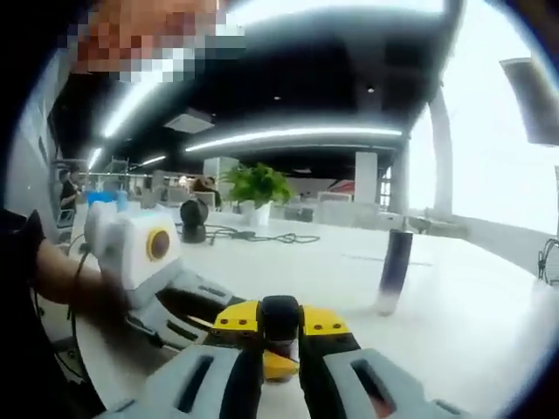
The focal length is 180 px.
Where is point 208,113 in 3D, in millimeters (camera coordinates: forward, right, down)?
(3202, -1678, -2131)

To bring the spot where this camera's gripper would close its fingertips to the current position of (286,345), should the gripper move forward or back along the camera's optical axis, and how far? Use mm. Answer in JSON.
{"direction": "back", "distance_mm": 25}

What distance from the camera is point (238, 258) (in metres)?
0.44

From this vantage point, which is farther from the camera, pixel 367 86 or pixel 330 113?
pixel 330 113

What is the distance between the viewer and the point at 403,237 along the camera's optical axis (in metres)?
0.21

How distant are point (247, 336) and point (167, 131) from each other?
5.09m

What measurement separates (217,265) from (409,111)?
372.7 cm

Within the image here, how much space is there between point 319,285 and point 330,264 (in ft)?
0.41

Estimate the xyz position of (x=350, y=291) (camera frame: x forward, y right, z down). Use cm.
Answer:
(29.5, 11.0, 13.5)

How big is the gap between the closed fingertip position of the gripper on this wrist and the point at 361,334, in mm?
129

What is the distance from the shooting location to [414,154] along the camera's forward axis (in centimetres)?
308.0

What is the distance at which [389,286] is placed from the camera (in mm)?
219

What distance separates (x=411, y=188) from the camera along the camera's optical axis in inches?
128.83

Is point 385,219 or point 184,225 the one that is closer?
point 184,225

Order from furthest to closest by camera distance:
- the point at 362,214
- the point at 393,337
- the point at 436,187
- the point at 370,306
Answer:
the point at 436,187
the point at 362,214
the point at 370,306
the point at 393,337

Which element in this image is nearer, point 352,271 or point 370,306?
point 370,306

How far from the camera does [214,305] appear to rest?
12.7 centimetres

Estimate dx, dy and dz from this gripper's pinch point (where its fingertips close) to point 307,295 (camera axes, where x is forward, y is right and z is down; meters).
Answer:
(0.159, 0.019, 0.077)

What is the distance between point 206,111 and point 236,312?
159.92 inches

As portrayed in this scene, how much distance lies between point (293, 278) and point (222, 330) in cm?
29.9

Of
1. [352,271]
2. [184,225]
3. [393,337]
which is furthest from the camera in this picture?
[184,225]

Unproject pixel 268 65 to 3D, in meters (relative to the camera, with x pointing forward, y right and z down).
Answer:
(1.930, -0.274, -2.064)

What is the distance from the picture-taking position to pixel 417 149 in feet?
9.42

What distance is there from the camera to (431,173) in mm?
2228

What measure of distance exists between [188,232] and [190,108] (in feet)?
11.78

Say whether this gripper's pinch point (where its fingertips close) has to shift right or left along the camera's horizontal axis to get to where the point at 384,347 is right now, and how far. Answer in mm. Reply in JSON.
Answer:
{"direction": "right", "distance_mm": 97}

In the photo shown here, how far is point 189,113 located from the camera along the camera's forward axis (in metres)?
2.88
